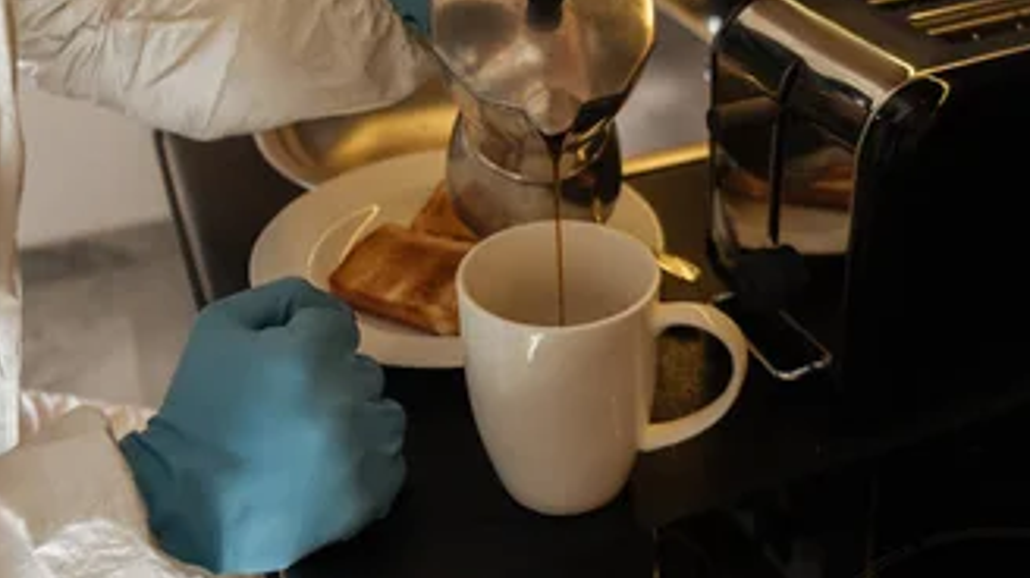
1. What's the biggest dimension of the white plate? Round it. Use a full sentence.
Judging from the image, the white plate is about 23 centimeters long.
2. Before I do anything, I need to know how wide the blue latex glove at <268, 435> is. Round it. Use a full sentence.
To grasp the blue latex glove at <268, 435>, the gripper must open about 10 centimeters.
3. Quick check: how far is the metal kettle at <538, 67> from the white plate at <387, 202>? Round it. Use a full sentence.
The distance from the metal kettle at <538, 67> to the white plate at <387, 202> is 25 centimeters.
4. What depth does the camera see the chrome toaster at? Round it. Use a full sentence.
The camera sees the chrome toaster at a depth of 70 centimeters.
5. Work out whether the white plate or the blue latex glove at <268, 435> is the more distant one. Use a full sentence.
Of the white plate and the blue latex glove at <268, 435>, the more remote from the camera is the white plate.
6. Tell me the distance between the camera and the metal kettle. Round it. Use a full sentence.
Looking through the camera, the metal kettle is about 69 centimeters away.
